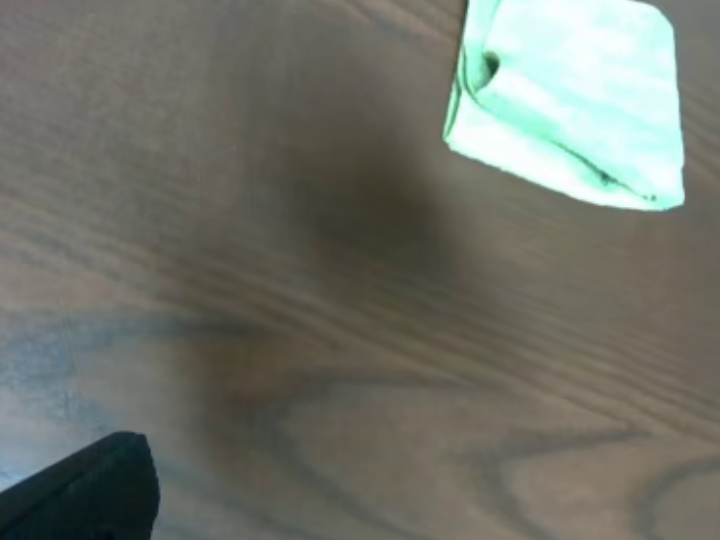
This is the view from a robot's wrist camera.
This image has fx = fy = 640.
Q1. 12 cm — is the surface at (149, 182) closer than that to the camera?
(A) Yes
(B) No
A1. (B) No

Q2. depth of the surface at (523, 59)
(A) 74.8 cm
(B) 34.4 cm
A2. (B) 34.4 cm

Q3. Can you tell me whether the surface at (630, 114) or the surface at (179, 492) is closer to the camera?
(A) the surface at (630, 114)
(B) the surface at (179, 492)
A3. (B) the surface at (179, 492)

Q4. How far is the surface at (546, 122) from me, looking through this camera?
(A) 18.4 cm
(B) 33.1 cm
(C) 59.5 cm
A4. (B) 33.1 cm

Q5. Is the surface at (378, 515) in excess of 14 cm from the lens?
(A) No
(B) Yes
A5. (B) Yes

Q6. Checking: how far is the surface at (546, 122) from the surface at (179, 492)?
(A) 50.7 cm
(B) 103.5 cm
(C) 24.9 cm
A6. (C) 24.9 cm

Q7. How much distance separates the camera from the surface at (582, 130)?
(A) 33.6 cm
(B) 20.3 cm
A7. (A) 33.6 cm

